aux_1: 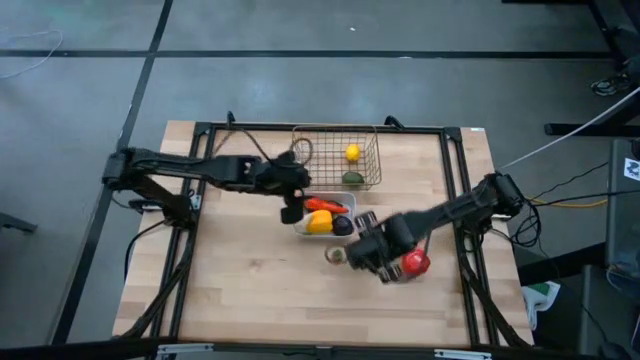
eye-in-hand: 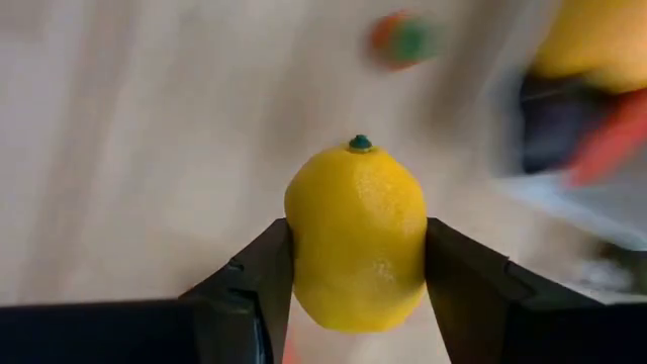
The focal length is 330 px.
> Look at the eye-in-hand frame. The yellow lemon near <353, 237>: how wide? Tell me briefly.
Width-wise, the yellow lemon near <353, 237> comes in at 38 millimetres.
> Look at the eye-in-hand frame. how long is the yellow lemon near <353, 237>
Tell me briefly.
The length of the yellow lemon near <353, 237> is about 57 millimetres.
